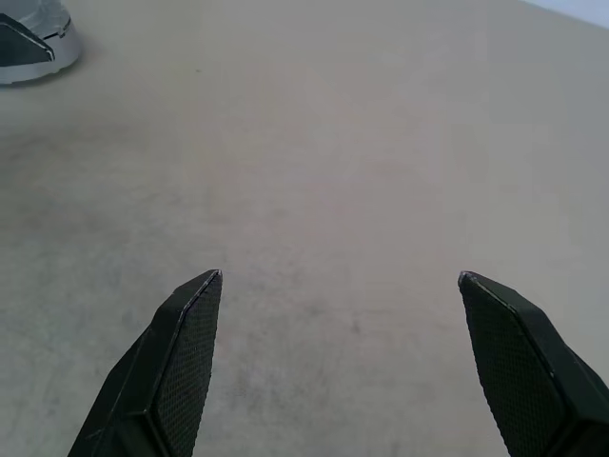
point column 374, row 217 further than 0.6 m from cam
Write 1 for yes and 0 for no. 0
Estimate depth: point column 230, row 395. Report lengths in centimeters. 16 cm or so.
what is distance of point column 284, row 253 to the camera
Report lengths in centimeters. Maybe 21 cm.
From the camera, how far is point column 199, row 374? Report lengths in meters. Around 0.08 m.
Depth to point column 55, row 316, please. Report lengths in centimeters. Estimated at 18 cm.
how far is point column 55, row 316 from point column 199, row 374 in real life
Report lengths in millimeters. roughly 136 mm
